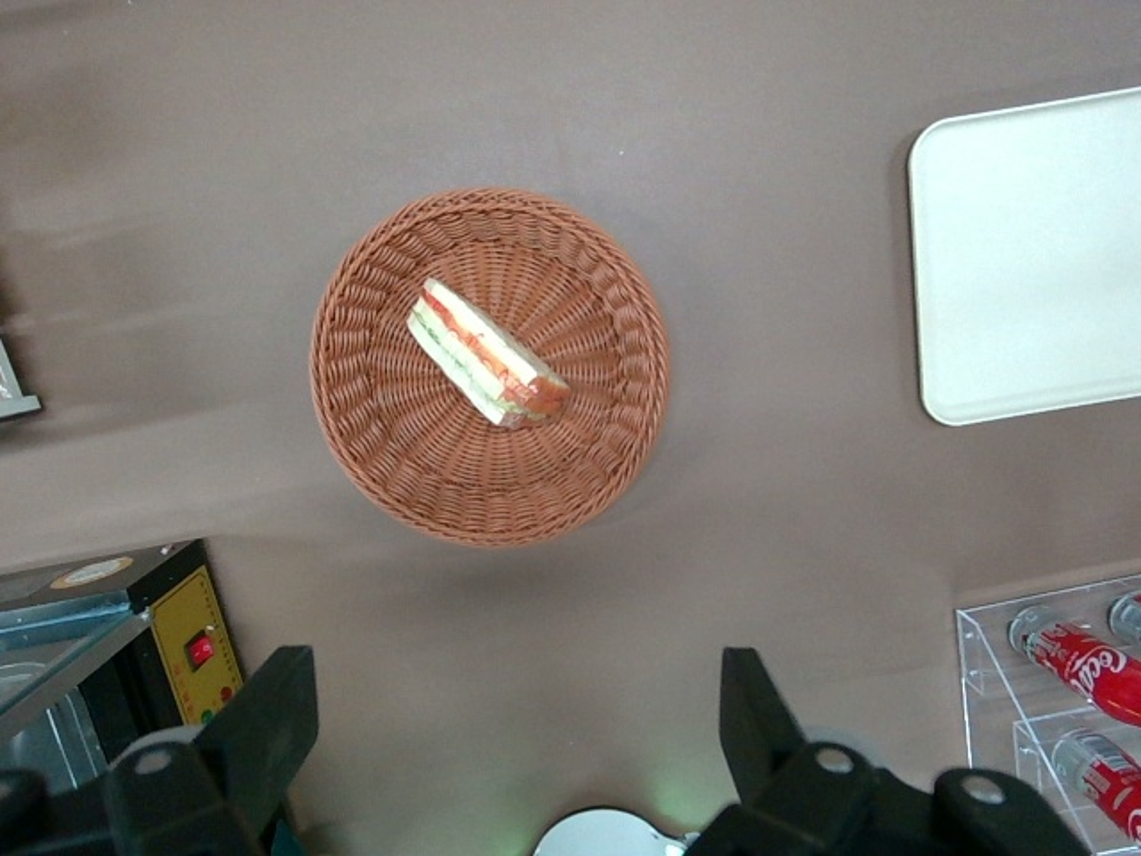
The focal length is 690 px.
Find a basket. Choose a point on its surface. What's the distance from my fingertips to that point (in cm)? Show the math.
Where the fingertips would meet: pixel (524, 658), depth ≈ 16.3 cm
Basket: pixel (384, 446), depth ≈ 60.9 cm
Forward = object depth − fingertip depth = 60.9 − 16.3 = 44.6 cm
Right of the fingertips ≈ -15.6 cm
Down from the fingertips ≈ -4.4 cm
Straight-line distance = √(forward² + right² + down²) = √(44.6² + (-15.6)² + (-4.4)²) = 47.5 cm
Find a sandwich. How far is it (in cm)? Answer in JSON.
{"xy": [485, 352], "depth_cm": 51.3}
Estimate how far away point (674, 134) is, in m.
0.580
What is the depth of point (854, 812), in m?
0.093
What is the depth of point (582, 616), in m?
0.668
